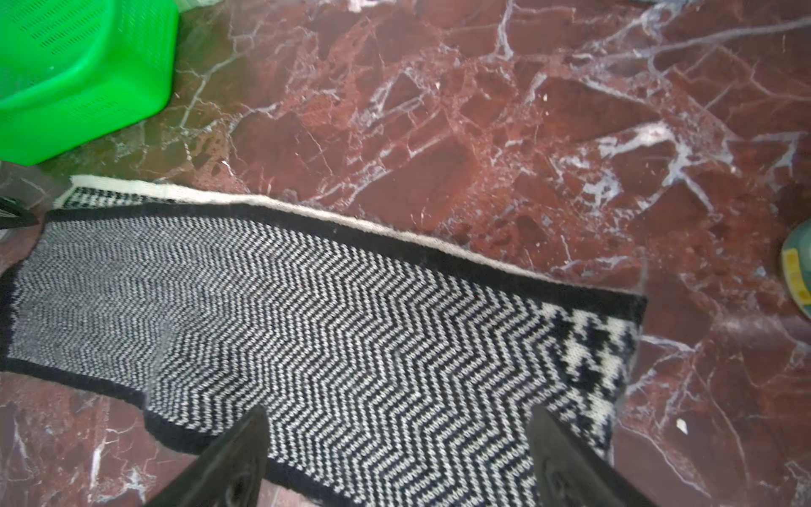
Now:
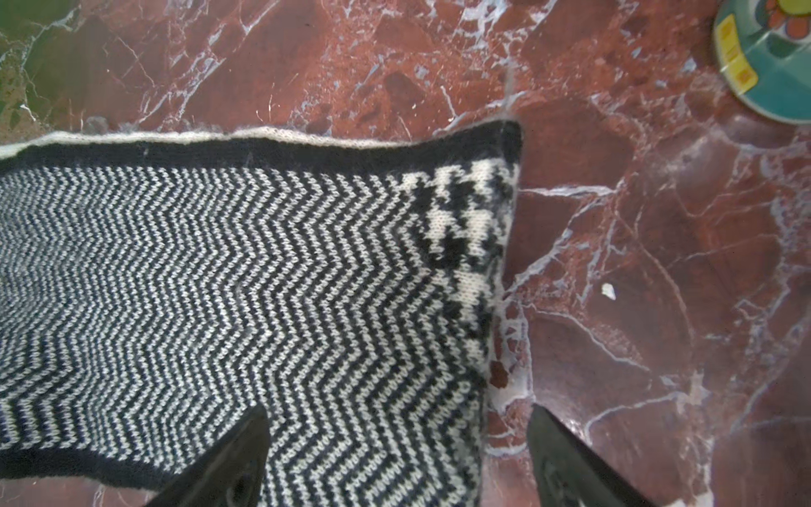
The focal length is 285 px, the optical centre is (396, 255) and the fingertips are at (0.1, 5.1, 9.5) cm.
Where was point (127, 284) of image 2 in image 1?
[303, 324]
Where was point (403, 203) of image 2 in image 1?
[542, 325]
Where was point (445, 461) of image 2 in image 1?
out of view
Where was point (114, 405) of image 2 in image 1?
[280, 417]
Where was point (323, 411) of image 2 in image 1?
[460, 468]
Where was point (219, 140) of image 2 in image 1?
[398, 239]
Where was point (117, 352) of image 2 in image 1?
[287, 376]
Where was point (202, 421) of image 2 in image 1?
[352, 449]
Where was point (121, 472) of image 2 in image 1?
[278, 472]
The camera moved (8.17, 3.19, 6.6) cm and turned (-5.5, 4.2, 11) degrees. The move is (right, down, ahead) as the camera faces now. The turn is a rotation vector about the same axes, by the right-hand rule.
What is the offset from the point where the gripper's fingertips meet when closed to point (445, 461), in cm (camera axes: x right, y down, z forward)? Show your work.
Match in image 1: out of view, so can't triangulate
Estimated depth ~ 13.9 cm
Right of the camera ~ 2.4 cm
Down from the camera ~ 9.4 cm
From the fingertips = (right, down, depth) - fingertips = (2.4, 9.4, 13.9) - (0.1, 5.1, 9.5) = (2.3, 4.3, 4.4) cm
Between the fingers? no
